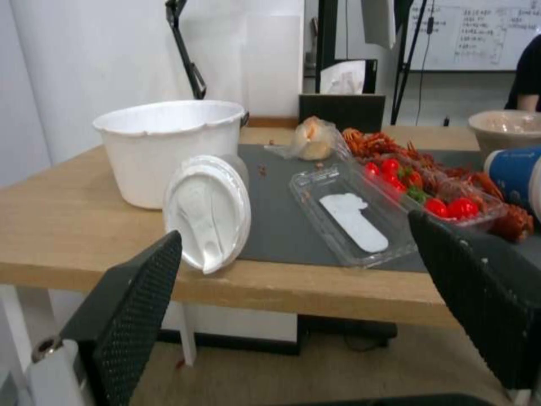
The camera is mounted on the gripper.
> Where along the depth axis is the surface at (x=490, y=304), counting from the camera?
Roughly 73 millimeters from the viewpoint.
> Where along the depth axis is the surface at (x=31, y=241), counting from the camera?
Roughly 344 millimeters from the viewpoint.
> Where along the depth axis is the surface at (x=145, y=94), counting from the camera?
Roughly 916 millimeters from the viewpoint.
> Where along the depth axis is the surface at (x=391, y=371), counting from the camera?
Roughly 1104 millimeters from the viewpoint.
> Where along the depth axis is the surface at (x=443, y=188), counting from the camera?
Roughly 385 millimeters from the viewpoint.
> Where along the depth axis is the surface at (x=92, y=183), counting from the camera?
Roughly 490 millimeters from the viewpoint.
